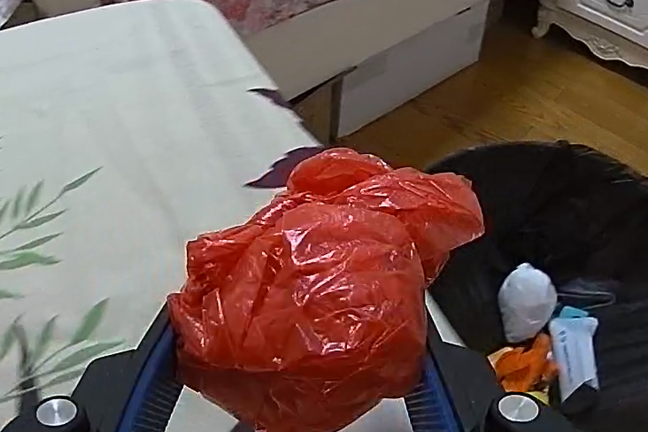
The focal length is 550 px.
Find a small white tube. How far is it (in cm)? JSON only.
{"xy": [576, 358], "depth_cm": 32.5}
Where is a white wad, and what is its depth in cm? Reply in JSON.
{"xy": [528, 300], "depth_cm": 37.4}
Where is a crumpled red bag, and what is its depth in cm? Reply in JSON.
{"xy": [315, 304], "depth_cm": 9.3}
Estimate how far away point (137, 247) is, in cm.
21.2
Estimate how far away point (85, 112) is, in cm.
28.1
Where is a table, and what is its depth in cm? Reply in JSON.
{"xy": [72, 74], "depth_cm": 31.0}
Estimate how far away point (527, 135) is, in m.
1.329
